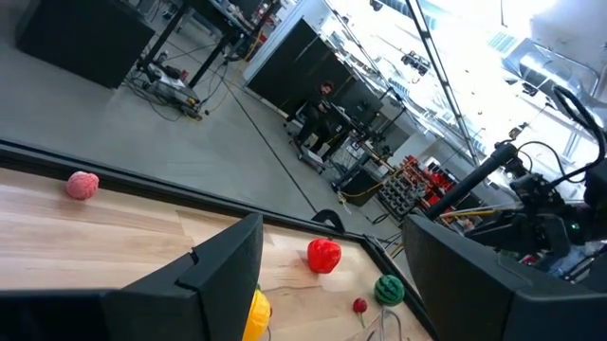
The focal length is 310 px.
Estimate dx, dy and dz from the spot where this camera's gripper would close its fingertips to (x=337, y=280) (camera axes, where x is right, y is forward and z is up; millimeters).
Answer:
(45, 431, -170)

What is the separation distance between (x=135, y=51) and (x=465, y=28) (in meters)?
3.491

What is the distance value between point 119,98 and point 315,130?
8.169 feet

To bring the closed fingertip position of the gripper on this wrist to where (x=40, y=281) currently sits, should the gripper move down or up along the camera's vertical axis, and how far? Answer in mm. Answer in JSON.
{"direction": "down", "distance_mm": 59}

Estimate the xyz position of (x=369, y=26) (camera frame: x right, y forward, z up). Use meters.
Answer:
(0.941, 4.540, 2.185)

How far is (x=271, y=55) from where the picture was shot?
14.341 ft

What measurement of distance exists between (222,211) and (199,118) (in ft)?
9.717

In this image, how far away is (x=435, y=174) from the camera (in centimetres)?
410.6

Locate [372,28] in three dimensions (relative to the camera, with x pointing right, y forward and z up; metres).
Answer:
(0.981, 4.533, 2.153)

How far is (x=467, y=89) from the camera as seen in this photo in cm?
418.3

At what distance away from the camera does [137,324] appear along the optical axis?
39 millimetres

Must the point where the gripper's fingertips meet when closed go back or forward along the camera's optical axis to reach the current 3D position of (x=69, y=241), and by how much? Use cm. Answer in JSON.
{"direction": "forward", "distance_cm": 15.0}

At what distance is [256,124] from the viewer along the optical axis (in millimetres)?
4254

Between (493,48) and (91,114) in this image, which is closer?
(91,114)

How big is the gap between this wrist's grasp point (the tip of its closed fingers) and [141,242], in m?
0.271

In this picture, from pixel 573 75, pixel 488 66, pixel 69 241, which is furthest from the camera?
pixel 488 66

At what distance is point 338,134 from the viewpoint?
423.5cm

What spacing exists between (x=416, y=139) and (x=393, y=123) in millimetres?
418

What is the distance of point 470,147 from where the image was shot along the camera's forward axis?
13.977ft

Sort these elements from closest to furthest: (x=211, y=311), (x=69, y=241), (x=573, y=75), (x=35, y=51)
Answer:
1. (x=211, y=311)
2. (x=69, y=241)
3. (x=35, y=51)
4. (x=573, y=75)

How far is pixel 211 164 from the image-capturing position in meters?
2.574

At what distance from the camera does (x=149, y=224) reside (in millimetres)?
336

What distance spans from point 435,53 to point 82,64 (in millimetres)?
3722

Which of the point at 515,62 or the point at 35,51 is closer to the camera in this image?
the point at 35,51

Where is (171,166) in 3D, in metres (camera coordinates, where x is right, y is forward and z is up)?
(-0.942, 2.139, 0.053)

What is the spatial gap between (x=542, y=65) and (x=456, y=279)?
13.379ft

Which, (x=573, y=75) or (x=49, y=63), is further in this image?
(x=573, y=75)
